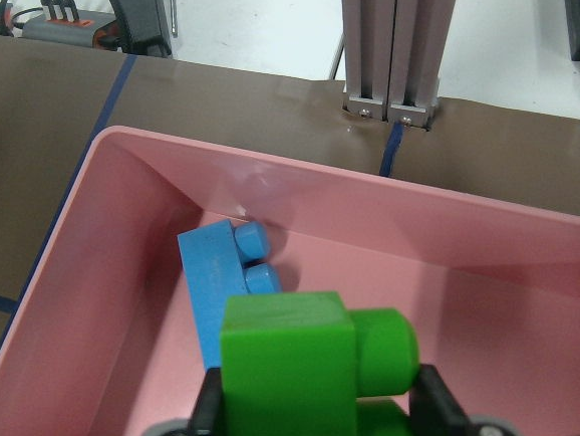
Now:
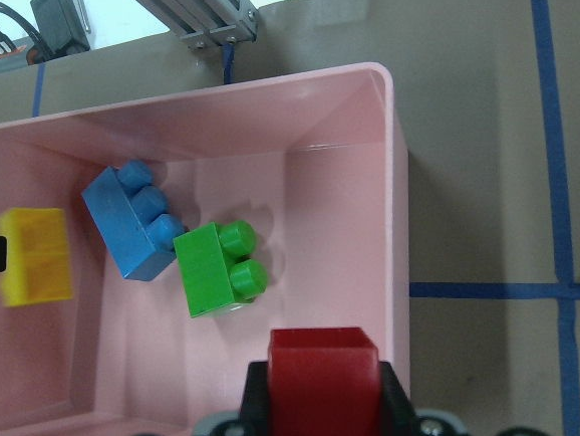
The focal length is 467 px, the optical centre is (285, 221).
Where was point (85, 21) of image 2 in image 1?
[174, 23]
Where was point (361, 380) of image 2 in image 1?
moved
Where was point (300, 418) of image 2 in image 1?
out of view
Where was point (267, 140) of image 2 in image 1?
[448, 254]
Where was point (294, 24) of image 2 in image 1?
[478, 130]
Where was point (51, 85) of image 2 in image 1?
[140, 85]
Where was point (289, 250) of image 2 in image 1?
hidden
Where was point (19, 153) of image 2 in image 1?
[123, 166]
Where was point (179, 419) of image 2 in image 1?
out of view
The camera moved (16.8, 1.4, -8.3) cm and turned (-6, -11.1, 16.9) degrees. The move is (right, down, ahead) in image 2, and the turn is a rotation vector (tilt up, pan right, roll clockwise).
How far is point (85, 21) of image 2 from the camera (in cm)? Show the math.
Same point in image 1: (174, 23)
Lens distortion: small
With the camera's turn undone = (174, 23) rotated by (6, 11.1, -16.9) degrees = (203, 1)
Shift in x = 203 - 85 = 118 px
Pixels from centre = 203 - 285 = -82 px
Depth = (focal length * move right - pixels from centre * move ahead) / shift = (467 * 16.8 - (-82) * (-8.3)) / 118 = (7845.6 - 680.6) / 118 = 7165 / 118 = 60.7 cm
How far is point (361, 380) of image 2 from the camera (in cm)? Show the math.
Same point in image 1: it moved, so can't triangulate
Depth ≈ 13.3 cm
